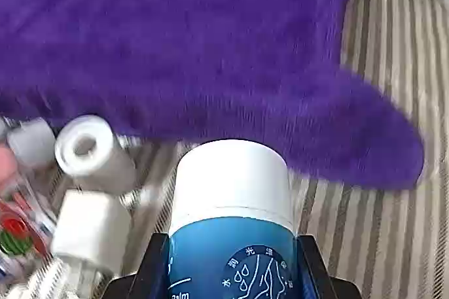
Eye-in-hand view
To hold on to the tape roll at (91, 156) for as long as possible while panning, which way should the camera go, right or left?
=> left
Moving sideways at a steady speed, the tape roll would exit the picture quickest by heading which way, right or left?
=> left
